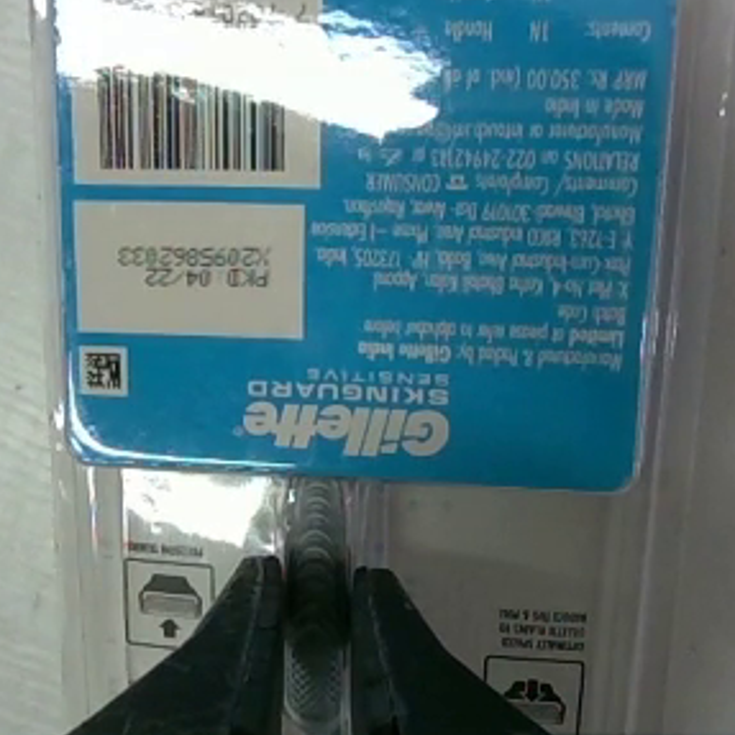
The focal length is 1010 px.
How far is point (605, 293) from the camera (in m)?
0.125
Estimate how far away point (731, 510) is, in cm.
19.1
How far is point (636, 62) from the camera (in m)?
0.118
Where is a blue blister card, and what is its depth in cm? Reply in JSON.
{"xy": [364, 170], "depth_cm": 12.6}
